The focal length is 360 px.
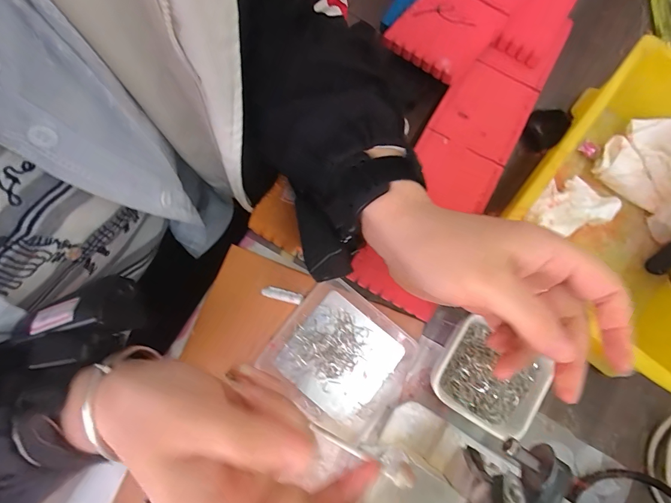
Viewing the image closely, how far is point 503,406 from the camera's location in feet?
0.953

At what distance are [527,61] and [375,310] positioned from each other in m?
0.287

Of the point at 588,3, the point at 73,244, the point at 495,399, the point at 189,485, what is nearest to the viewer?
the point at 189,485

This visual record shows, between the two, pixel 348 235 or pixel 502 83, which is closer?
pixel 348 235

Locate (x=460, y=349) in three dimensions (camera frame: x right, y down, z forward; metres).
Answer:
(0.108, 0.085, 0.313)

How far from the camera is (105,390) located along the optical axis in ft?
0.596

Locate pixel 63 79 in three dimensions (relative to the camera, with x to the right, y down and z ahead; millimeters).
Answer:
(-138, -87, 182)

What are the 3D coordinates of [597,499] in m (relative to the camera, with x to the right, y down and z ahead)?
(0.220, 0.209, 0.302)

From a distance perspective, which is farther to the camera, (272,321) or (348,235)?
(272,321)

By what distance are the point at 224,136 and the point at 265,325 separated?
161 millimetres

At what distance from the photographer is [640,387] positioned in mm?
322

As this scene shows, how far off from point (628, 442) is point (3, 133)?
498 millimetres

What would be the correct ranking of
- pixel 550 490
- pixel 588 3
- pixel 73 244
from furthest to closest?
1. pixel 588 3
2. pixel 73 244
3. pixel 550 490

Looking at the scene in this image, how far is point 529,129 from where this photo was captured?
1.166 ft

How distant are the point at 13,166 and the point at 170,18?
11.9 cm

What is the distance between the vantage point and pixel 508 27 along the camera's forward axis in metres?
0.349

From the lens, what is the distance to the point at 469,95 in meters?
0.347

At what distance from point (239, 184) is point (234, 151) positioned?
0.033 m

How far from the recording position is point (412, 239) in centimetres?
20.8

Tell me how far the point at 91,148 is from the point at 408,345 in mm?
269

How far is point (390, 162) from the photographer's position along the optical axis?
0.778 ft

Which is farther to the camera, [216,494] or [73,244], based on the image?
[73,244]

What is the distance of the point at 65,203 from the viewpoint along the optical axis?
0.733 ft
